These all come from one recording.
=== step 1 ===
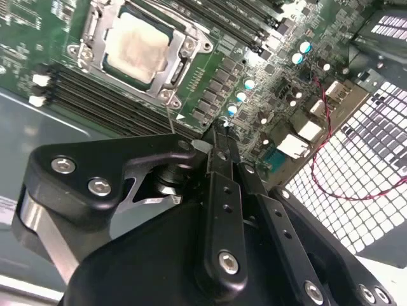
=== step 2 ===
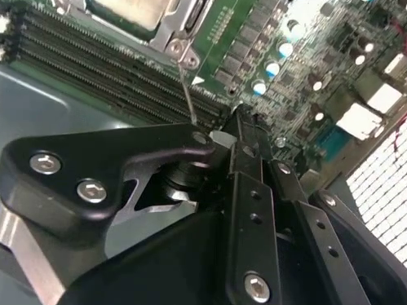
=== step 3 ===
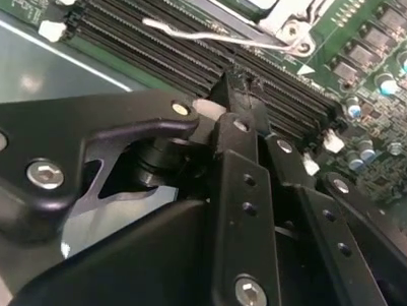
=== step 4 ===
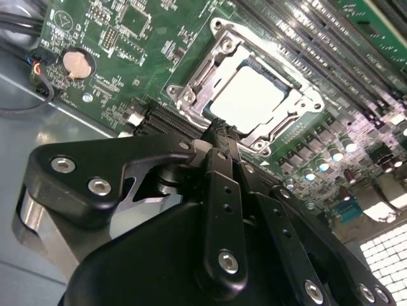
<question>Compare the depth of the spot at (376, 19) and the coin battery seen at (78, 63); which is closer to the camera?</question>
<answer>spot at (376, 19)</answer>
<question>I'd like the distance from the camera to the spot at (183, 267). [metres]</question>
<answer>0.063</answer>
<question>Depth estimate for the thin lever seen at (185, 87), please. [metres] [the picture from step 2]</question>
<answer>0.210</answer>
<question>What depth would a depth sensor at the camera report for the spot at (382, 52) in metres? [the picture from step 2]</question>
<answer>0.186</answer>
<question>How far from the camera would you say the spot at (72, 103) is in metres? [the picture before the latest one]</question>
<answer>0.091</answer>
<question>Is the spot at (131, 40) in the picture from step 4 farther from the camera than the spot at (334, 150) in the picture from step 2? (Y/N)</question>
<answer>N.</answer>
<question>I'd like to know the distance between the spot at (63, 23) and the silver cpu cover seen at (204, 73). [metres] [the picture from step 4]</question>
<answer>0.101</answer>
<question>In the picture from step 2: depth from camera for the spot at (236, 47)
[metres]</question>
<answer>0.189</answer>
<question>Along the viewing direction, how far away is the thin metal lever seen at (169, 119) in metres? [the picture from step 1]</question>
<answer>0.232</answer>
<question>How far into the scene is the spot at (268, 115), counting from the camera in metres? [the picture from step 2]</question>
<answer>0.219</answer>
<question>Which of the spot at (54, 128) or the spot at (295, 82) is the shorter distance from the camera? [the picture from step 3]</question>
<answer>spot at (54, 128)</answer>
